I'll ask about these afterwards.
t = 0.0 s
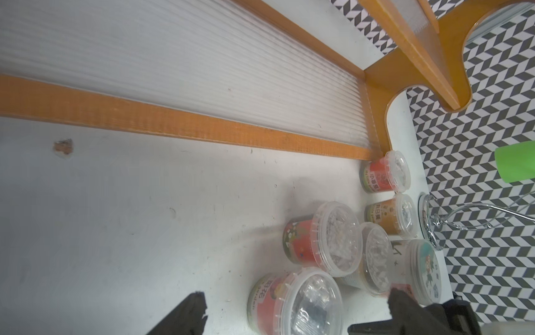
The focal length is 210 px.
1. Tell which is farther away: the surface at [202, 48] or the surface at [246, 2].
The surface at [246, 2].
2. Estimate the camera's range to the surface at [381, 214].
333 millimeters.
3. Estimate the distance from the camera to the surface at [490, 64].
563 millimeters.
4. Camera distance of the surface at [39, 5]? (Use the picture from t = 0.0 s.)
167 millimeters.
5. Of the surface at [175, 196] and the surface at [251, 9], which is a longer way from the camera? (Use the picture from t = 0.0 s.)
The surface at [251, 9].
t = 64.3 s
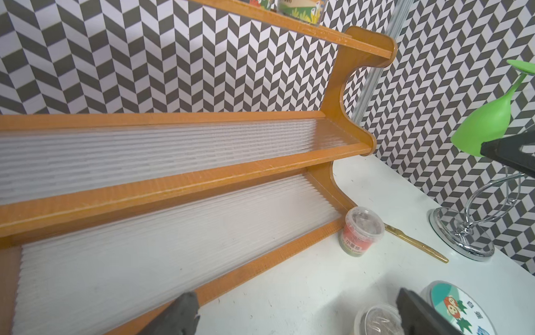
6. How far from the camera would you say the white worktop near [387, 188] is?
582 millimeters.
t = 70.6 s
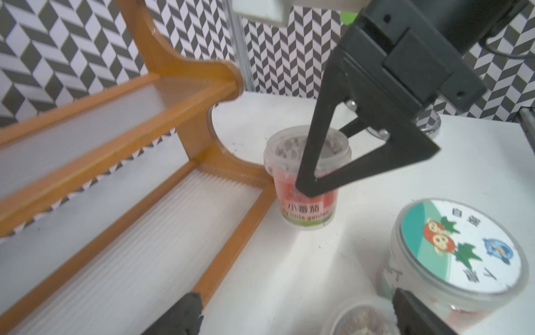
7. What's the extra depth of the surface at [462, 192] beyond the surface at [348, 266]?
50 millimeters.
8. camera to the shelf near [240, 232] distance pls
265 millimeters.
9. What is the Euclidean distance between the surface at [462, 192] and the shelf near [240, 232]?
316 millimeters.
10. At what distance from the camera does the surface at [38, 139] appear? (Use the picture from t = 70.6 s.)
188 millimeters.
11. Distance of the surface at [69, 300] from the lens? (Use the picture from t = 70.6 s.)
246 millimeters.
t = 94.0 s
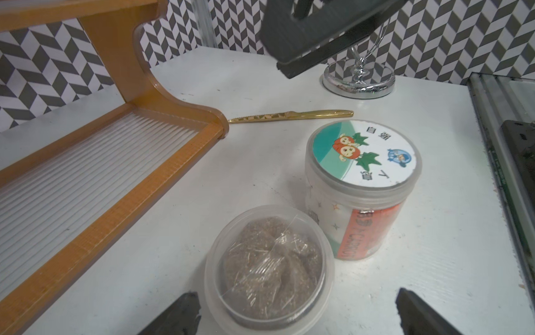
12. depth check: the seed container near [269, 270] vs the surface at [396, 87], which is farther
The surface at [396, 87].
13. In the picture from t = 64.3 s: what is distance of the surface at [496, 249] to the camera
460 millimeters.
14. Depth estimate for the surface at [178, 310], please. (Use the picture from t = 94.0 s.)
80 millimeters.
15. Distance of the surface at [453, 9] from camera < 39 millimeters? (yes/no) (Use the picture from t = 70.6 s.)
No.
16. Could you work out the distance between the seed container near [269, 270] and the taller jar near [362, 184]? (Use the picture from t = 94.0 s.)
77 millimeters.
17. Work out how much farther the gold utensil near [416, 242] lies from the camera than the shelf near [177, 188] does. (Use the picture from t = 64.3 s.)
222 millimeters.
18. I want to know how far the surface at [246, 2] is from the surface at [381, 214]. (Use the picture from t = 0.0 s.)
357 millimeters.
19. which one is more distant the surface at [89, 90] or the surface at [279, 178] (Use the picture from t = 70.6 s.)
The surface at [89, 90].
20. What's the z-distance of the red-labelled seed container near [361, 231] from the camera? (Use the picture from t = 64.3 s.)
338 millimeters.
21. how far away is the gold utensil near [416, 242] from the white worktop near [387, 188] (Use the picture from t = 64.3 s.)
187 millimeters.
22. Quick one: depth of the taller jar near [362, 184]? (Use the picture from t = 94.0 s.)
133 millimeters.
